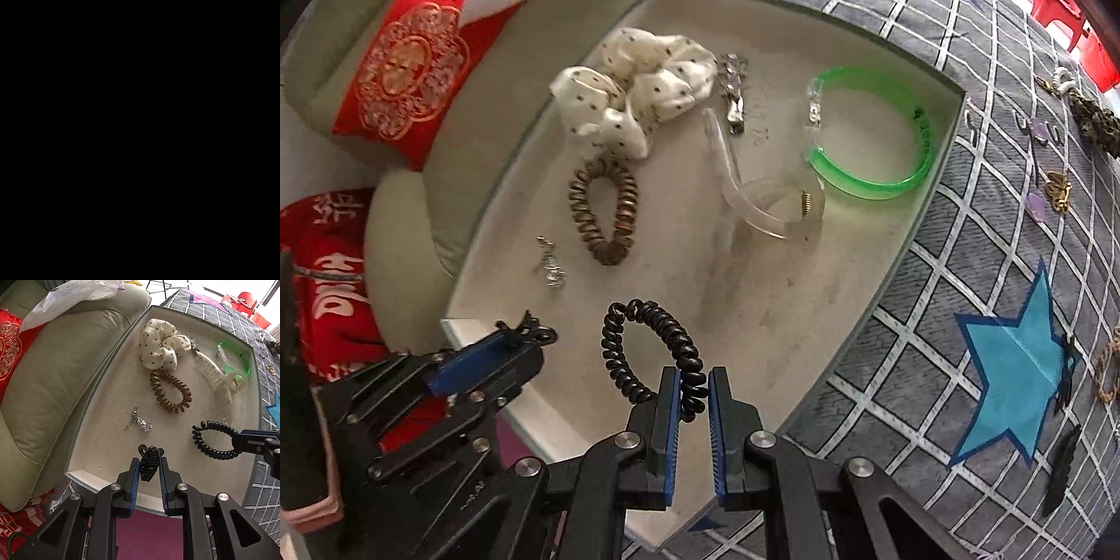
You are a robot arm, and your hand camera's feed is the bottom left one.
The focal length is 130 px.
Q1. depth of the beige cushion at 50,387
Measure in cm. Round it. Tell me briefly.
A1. About 29 centimetres from the camera.

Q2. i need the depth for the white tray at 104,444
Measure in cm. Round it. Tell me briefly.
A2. Estimated at 15 centimetres.

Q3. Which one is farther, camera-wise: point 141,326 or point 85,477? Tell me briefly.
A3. point 141,326

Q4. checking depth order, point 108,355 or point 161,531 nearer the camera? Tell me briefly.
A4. Point 161,531 is closest.

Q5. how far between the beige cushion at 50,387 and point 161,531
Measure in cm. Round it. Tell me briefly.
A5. My estimate is 39 centimetres.

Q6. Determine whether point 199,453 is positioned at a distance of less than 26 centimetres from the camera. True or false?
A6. True.

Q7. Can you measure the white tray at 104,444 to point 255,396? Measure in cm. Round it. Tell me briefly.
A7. The distance is about 23 centimetres.

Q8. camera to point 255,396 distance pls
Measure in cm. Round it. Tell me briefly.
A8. Close to 14 centimetres.

